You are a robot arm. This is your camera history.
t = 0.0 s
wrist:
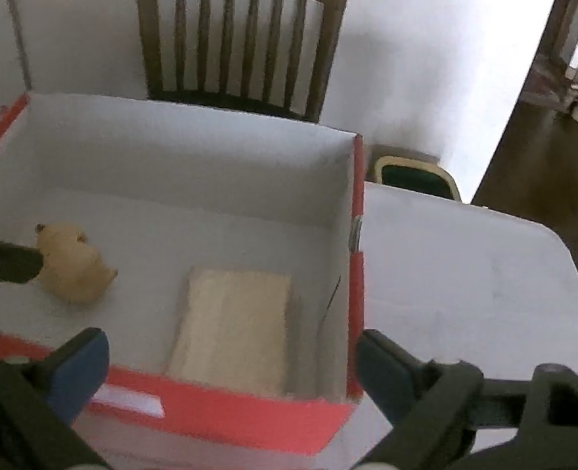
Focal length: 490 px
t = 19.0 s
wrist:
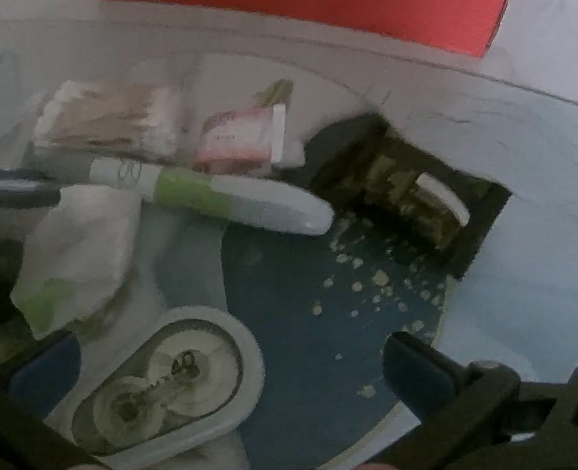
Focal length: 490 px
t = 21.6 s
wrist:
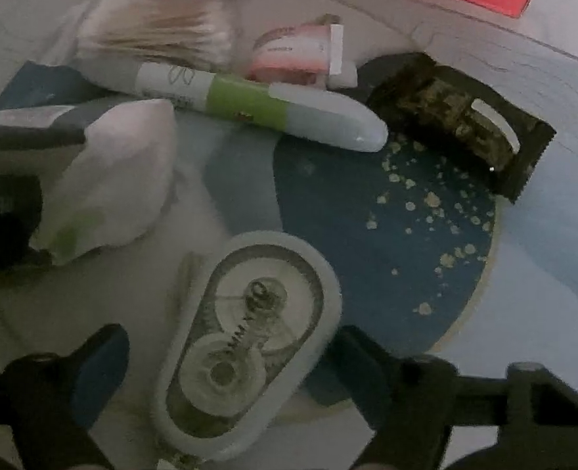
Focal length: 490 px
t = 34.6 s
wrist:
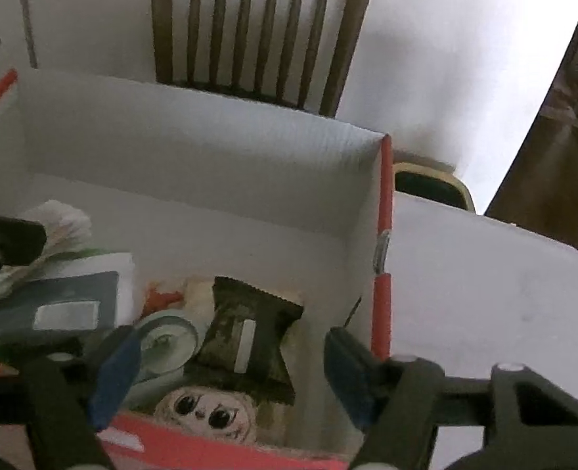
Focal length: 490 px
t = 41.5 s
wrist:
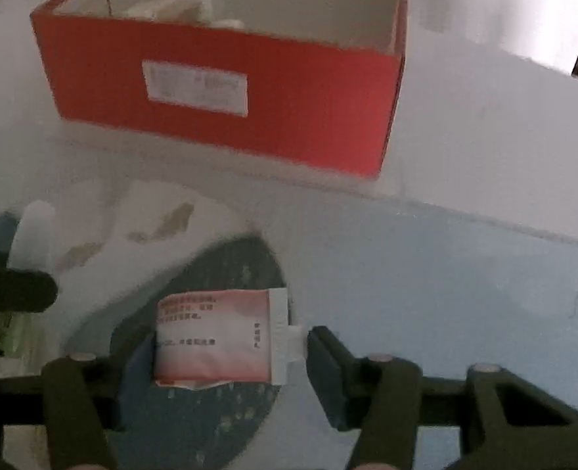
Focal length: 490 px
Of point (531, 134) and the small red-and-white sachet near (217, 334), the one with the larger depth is point (531, 134).
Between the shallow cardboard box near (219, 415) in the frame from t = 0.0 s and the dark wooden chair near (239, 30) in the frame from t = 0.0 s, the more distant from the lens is the dark wooden chair.
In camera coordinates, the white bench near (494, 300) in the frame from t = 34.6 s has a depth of 37.5cm.
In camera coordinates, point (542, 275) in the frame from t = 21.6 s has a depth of 19.2cm.
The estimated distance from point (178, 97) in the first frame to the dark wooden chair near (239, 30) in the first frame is 21.8cm.
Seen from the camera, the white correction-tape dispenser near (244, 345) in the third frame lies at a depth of 13.9cm.
